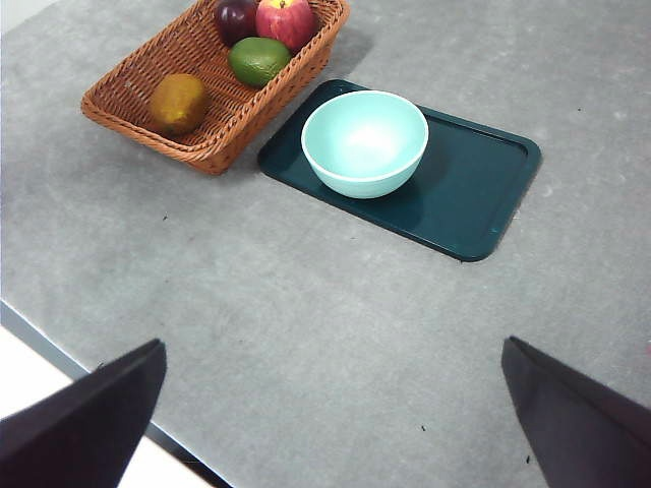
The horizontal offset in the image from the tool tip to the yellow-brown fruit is 6.4 inches to the left.
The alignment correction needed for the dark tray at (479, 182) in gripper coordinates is 5.7 inches to the right and 1.5 inches down.
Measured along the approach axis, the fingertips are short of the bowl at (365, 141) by 15.1 inches.
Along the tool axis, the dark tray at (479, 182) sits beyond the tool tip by 13.5 inches.
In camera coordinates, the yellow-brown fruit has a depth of 19.3 inches.
